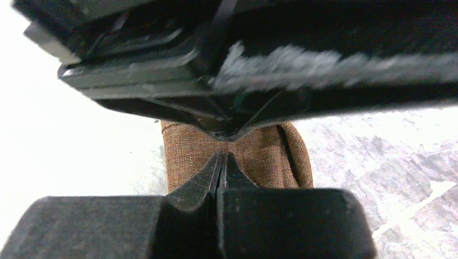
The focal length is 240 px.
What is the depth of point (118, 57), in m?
0.055
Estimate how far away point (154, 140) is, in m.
0.169
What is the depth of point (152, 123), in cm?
17.6
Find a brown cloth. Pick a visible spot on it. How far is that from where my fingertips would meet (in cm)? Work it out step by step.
Where the fingertips would meet: at (224, 157), depth ≈ 14.9 cm
Brown cloth: at (269, 151), depth ≈ 15.3 cm
Ahead = object depth - fingertip depth = 15.3 - 14.9 = 0.4 cm
Right of the fingertips ≈ 3.0 cm
Down from the fingertips ≈ -0.4 cm
Straight-line distance = √(ahead² + right² + down²) = √(0.4² + 3.0² + (-0.4)²) = 3.1 cm
